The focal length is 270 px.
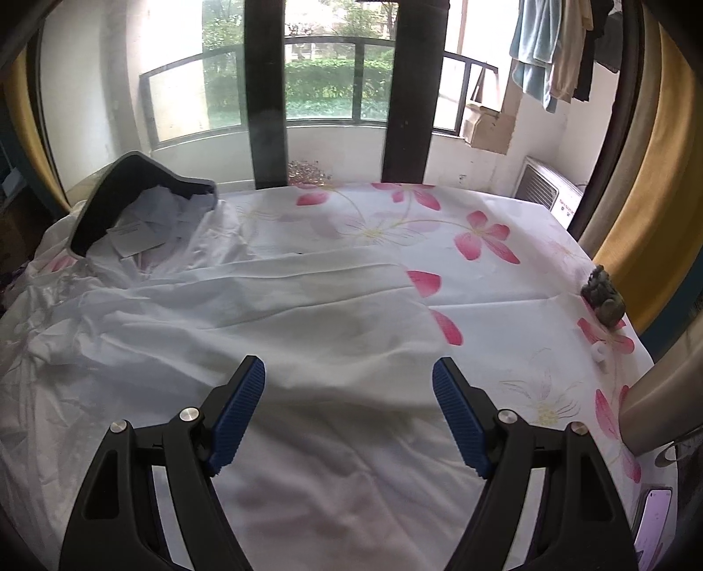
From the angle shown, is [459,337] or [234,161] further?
[234,161]

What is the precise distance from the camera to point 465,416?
77 mm

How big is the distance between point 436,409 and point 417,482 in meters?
0.048

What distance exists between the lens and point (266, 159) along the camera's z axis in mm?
420

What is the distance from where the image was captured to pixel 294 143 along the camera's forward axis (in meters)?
1.494

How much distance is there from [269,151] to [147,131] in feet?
5.831

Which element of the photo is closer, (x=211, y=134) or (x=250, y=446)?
(x=250, y=446)

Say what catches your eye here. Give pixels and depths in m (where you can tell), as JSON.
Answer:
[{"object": "white cap", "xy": [600, 352]}, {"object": "small figurine", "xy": [603, 298]}, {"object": "phone", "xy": [653, 523]}, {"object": "hood", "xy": [132, 198], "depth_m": 0.284}, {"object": "garment", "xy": [264, 316], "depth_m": 0.194}]

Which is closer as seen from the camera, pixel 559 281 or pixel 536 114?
pixel 559 281

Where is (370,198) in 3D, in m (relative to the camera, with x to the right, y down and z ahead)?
(0.028, -0.122, 0.339)

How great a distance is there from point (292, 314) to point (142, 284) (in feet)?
0.552

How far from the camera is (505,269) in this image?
0.821ft

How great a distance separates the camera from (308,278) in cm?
22.2

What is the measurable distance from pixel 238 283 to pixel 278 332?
2.48 inches

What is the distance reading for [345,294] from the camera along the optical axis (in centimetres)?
20.9

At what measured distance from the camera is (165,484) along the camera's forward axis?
0.343 ft

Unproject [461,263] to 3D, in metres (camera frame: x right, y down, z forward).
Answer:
(0.113, -0.029, 0.256)

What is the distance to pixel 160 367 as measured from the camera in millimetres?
149
